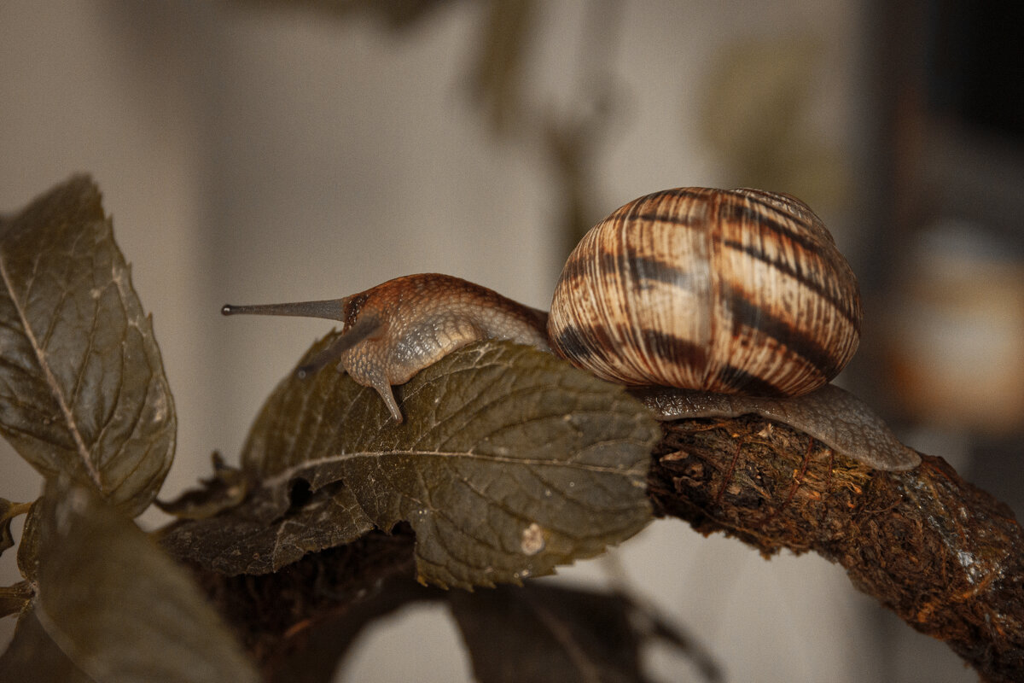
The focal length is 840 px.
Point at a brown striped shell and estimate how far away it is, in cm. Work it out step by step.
Position in the image: (707, 295)
Edge pixels: (557, 292), (858, 298)
Apparent size = sqrt((858 - 557)**2 + (298 - 292)**2) = 301 px
True size ~ 3.5 cm
Distance = focal length * true size / apparent size = 840 * 3.5 / 301 = 9.8 cm
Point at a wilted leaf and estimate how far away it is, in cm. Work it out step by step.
Position in the image: (470, 458)
Edge pixels: (252, 437), (642, 477)
Apparent size = sqrt((642 - 252)**2 + (477 - 437)**2) = 392 px
True size ~ 4.0 cm
Distance = focal length * true size / apparent size = 840 * 4.0 / 392 = 8.6 cm
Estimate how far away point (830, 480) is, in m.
0.10
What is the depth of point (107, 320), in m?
0.10
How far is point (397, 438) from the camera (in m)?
0.09
